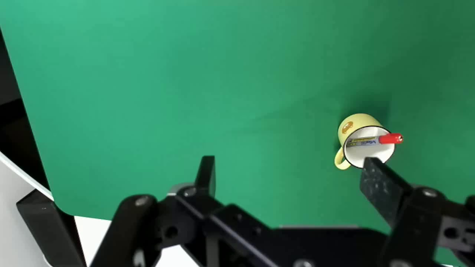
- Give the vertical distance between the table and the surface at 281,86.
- 0.0 cm.
